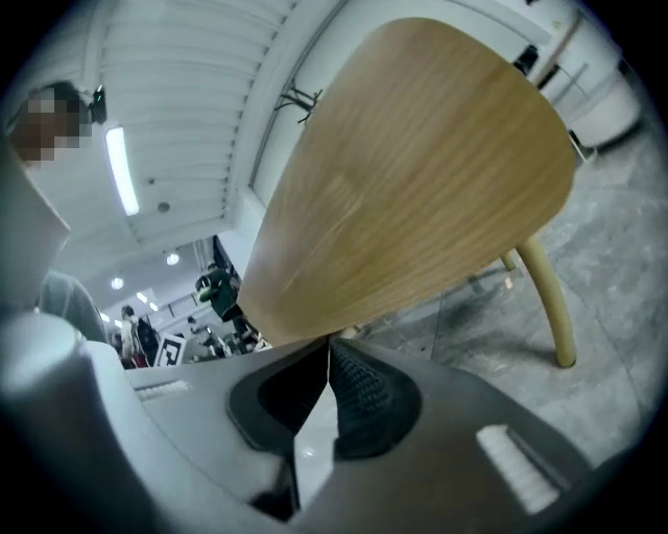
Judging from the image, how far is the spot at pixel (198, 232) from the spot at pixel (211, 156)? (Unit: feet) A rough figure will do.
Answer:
5 ft
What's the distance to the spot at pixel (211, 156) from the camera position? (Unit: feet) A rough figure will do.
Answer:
6 ft
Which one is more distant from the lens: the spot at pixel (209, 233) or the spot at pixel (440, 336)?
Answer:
The spot at pixel (209, 233)
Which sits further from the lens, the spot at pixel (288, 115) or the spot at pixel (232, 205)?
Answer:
The spot at pixel (232, 205)
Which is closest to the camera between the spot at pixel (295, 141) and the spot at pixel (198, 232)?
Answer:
The spot at pixel (295, 141)
